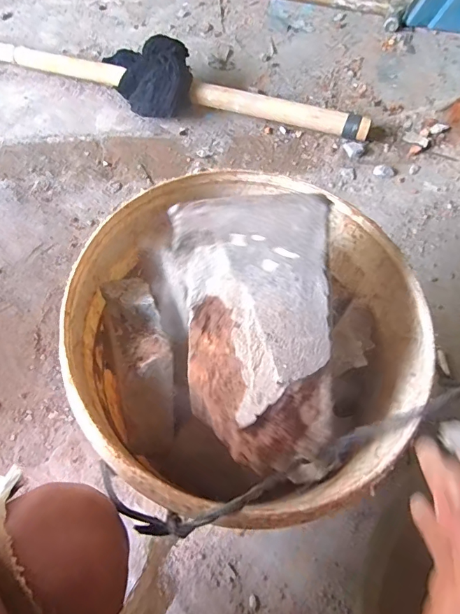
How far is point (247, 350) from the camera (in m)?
0.319
